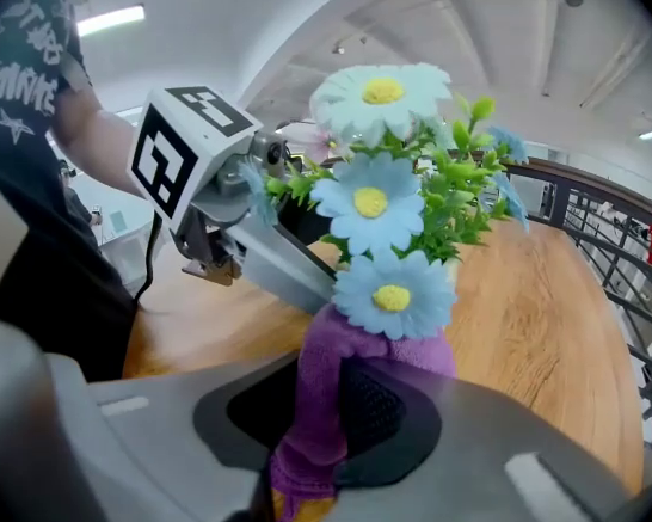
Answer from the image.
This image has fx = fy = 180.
Camera distance of the purple cloth at (x=321, y=372) (centimeters)? That's 8.5 cm.
How far away does point (x=253, y=259) sit from the point where this was shot (centimeters)? Depth: 10.0 cm.
distance the purple cloth at (x=321, y=372) and point (x=192, y=180)
(in centimeters) It's about 12.3 cm.
Given point (x=361, y=381) and point (x=184, y=307), return the one closer to the camera. Point (x=361, y=381).
From where the camera sits, does point (x=222, y=250) lie nearer than point (x=207, y=317)? (Y/N) Y
camera to point (x=334, y=351) distance pls
(in centimeters) About 8.6 cm from the camera.
how far away is point (x=192, y=180) from the camera in this shot
(in centimeters) About 7.9 cm from the camera.
